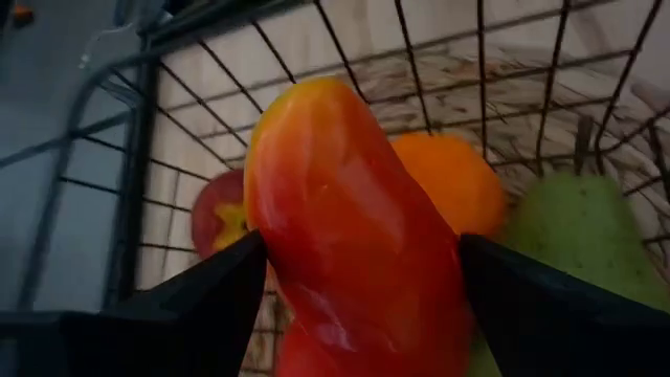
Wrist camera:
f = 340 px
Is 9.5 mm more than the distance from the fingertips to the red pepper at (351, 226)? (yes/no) no
